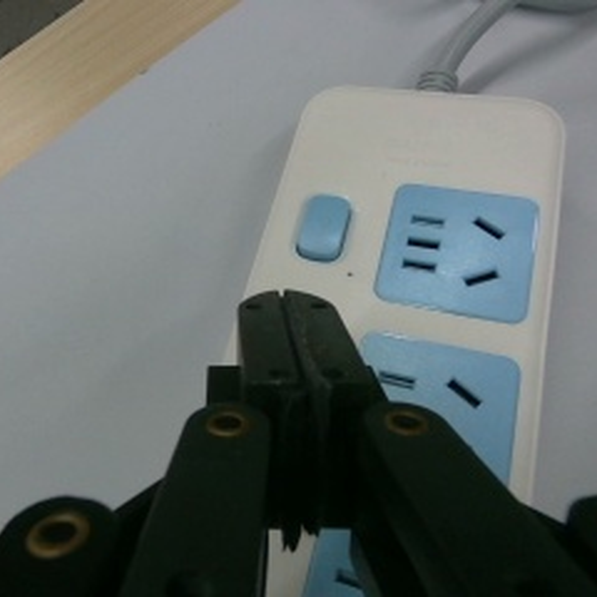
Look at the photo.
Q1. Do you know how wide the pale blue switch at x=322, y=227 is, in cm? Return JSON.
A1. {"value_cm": 1.1}

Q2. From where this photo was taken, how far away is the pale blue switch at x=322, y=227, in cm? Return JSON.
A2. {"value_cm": 14.1}

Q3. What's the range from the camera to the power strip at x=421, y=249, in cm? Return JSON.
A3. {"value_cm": 13.4}

